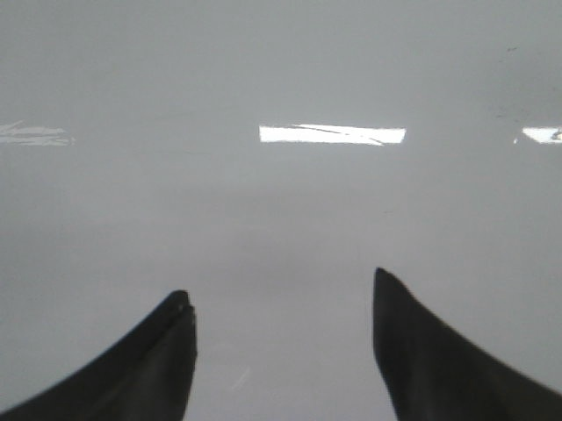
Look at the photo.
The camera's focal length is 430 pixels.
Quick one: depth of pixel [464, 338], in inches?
3.3 in.
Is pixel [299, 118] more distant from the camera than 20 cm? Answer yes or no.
Yes.
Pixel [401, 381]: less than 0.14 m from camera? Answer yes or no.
Yes.
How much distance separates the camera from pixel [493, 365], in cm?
7.5 cm.
